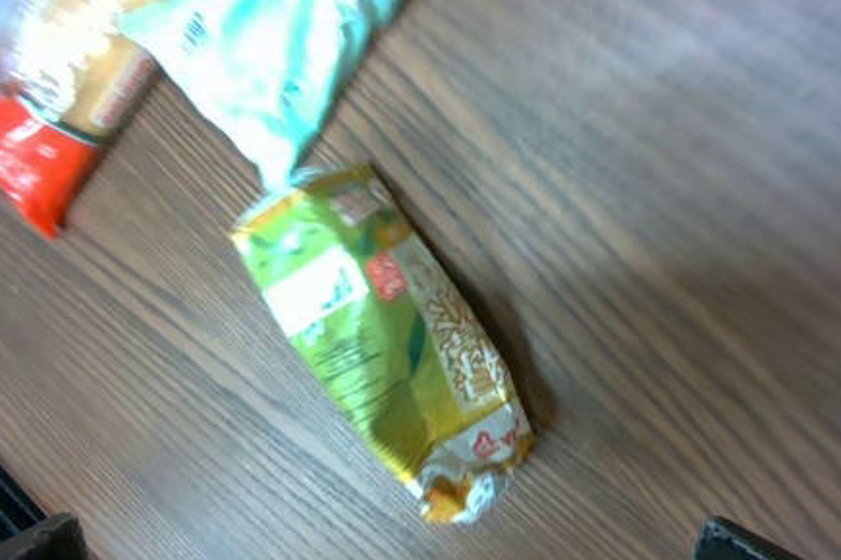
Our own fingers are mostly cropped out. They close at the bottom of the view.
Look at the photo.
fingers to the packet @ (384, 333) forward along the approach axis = 12 centimeters
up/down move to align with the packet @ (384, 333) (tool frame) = 2 centimeters down
